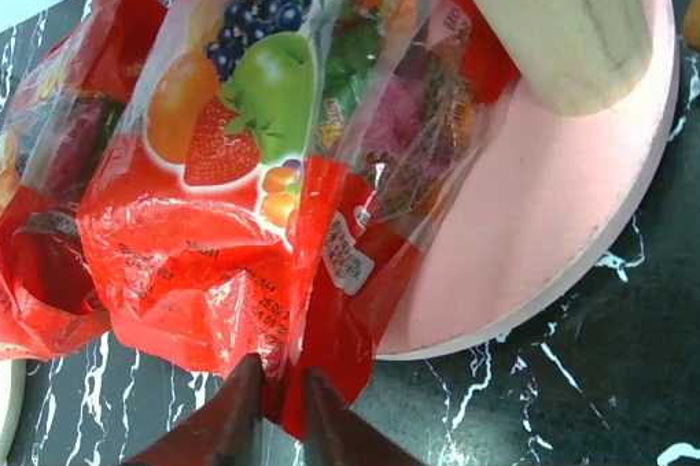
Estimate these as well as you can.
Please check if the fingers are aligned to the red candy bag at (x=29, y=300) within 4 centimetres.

nope

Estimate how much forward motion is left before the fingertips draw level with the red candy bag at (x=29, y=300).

roughly 5.7 centimetres

